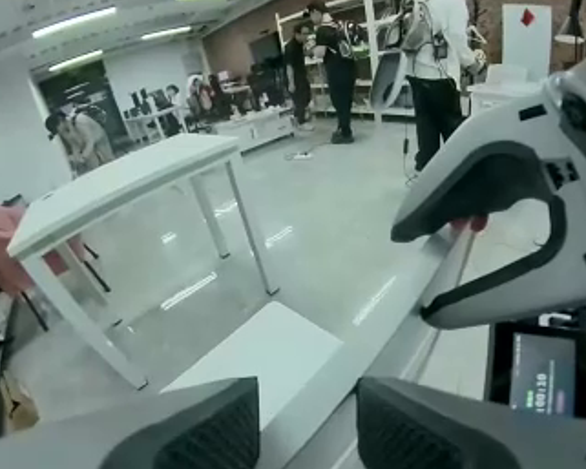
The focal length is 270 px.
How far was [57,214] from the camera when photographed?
692mm

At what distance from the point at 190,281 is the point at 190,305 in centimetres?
20.6

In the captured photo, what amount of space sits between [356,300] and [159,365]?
0.947 metres

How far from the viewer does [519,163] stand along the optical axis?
0.377 ft

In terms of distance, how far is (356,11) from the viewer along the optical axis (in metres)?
3.690

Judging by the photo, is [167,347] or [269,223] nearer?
[167,347]

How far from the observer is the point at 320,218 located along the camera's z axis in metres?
1.884

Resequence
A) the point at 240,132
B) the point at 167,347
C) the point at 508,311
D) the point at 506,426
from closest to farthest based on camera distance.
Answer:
the point at 506,426, the point at 508,311, the point at 167,347, the point at 240,132

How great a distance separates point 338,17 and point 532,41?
10.251ft

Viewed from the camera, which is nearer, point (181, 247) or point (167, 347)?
point (167, 347)

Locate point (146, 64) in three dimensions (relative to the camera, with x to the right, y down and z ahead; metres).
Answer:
(-3.322, -3.846, 5.312)

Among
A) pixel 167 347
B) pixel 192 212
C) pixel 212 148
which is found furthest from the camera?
pixel 192 212

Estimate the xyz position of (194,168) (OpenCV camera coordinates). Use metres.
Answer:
(-0.332, -0.222, 0.892)

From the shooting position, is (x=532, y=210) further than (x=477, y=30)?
No

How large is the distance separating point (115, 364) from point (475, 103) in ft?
6.835

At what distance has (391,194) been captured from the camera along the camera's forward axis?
199.5cm

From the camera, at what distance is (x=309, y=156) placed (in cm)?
305.5

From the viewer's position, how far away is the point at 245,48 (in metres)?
5.665

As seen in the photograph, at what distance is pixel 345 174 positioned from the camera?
2.451 metres

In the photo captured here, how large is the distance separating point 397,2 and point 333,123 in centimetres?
212.9

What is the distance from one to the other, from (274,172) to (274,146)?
1040mm

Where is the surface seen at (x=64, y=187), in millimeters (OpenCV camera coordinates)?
(-996, -211, 1008)

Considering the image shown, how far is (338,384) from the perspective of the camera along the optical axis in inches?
4.10
